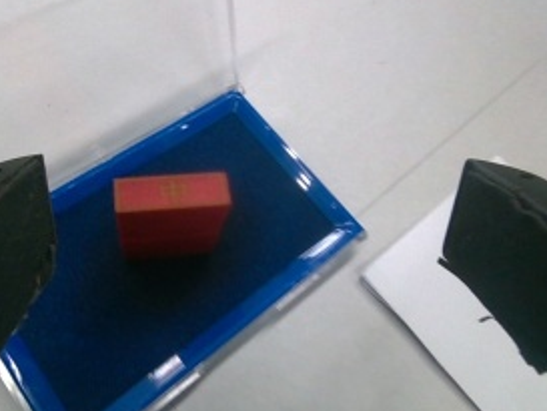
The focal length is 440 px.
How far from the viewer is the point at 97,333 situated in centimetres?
13.8

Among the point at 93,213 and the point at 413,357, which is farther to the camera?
the point at 413,357

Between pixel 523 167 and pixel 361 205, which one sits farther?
pixel 523 167

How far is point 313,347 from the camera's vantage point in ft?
0.55

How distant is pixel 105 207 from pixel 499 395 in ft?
0.56

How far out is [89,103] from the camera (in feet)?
0.62

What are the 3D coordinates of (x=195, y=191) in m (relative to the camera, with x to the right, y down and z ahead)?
(-0.023, -0.004, 0.124)

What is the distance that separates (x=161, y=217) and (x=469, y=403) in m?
0.14

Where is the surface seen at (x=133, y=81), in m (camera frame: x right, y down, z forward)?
(-0.067, -0.059, 0.201)

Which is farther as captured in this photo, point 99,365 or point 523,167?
point 523,167

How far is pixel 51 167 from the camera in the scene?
17.3 cm

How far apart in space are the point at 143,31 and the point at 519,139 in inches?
7.99

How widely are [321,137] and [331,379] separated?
0.11m

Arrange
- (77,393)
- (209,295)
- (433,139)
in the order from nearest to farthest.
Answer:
(77,393), (209,295), (433,139)

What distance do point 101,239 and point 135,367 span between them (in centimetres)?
4.7

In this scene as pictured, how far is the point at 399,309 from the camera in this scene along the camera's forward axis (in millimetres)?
183

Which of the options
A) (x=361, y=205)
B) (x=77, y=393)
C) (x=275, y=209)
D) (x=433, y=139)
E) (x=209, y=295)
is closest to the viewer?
(x=77, y=393)

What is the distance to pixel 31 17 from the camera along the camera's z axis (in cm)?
20.2

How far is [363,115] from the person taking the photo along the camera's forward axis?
225 mm

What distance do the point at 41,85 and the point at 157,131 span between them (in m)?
0.07

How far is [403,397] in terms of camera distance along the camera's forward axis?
0.17m

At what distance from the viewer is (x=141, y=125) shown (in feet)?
0.63

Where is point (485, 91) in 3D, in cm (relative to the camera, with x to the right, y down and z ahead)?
(11.5, -6.2, 25.4)
